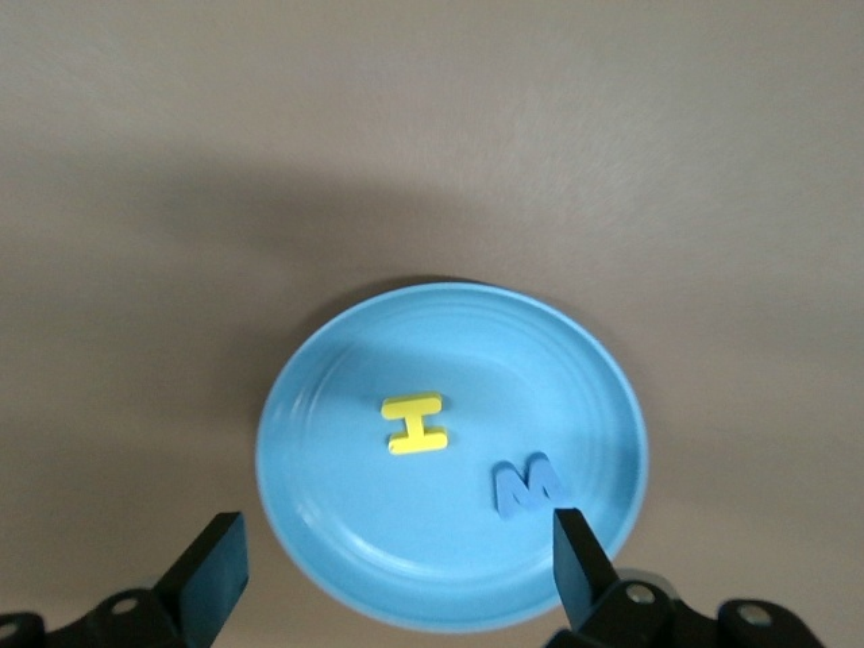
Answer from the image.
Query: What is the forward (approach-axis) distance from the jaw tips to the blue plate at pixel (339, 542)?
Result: roughly 0.120 meters
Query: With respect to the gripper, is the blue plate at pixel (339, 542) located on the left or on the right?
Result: left
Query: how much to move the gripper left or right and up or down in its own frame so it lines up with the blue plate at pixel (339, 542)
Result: 0.041 meters to the left and 0.075 meters down
